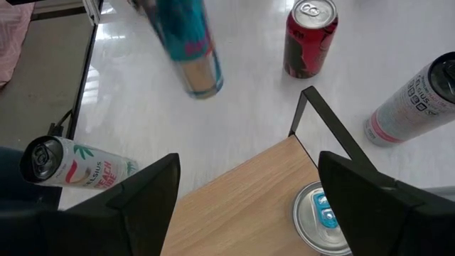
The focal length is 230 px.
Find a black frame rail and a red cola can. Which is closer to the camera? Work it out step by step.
Black frame rail: pixel (310, 96), depth ≈ 19.8 cm
Red cola can: pixel (311, 22), depth ≈ 28.0 cm
Depths: 19.8 < 28.0
Closer: black frame rail
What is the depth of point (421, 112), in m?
0.233
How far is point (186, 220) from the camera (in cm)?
30.7
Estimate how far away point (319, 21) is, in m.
0.278
